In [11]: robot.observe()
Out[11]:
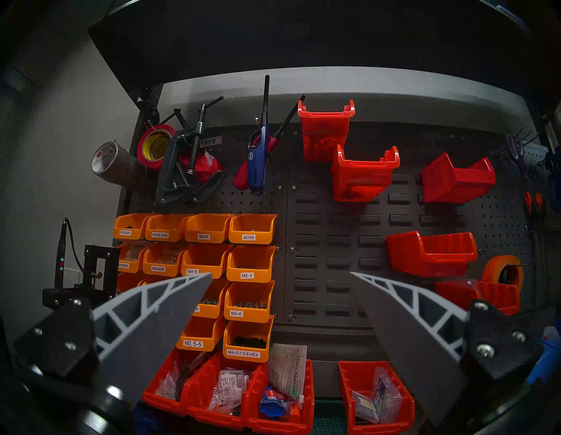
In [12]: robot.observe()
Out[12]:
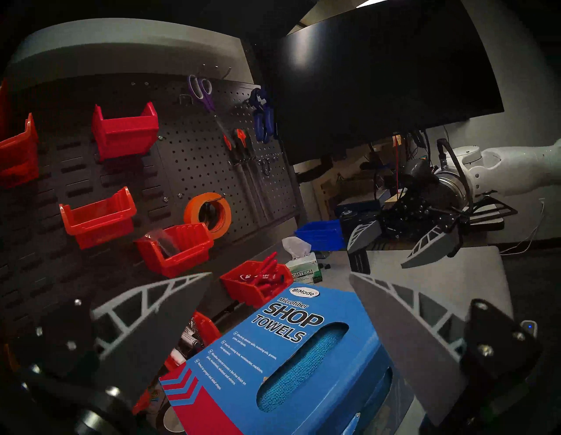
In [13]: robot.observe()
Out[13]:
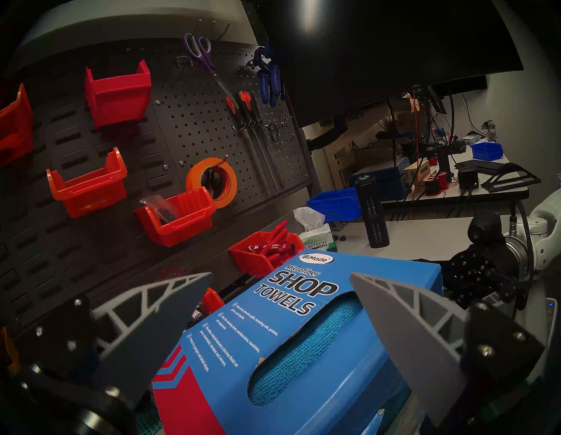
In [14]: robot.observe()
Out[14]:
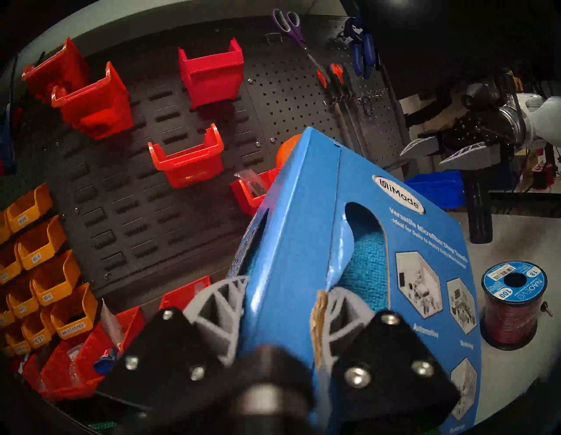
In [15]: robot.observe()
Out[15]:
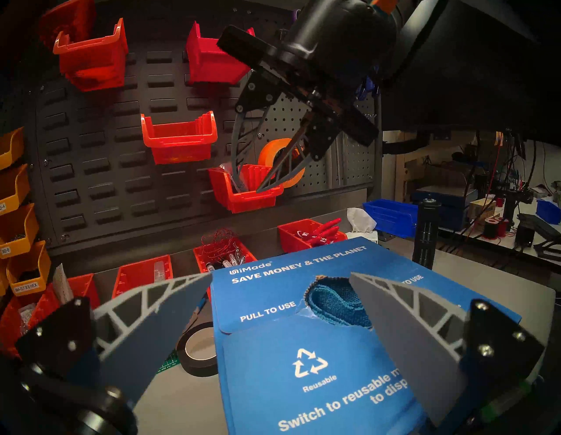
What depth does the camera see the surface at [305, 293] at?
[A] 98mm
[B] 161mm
B
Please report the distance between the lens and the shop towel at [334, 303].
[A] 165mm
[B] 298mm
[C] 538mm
A
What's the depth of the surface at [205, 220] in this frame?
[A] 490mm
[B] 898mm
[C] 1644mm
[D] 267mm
A
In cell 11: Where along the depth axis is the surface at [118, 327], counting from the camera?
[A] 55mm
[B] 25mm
A
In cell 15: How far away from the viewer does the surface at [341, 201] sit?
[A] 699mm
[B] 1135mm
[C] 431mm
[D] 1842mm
A
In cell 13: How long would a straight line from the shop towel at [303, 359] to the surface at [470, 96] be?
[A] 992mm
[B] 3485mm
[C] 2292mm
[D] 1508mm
C
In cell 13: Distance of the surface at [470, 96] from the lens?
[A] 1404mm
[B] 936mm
A
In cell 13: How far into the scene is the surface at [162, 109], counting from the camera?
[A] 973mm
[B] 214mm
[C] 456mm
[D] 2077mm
C
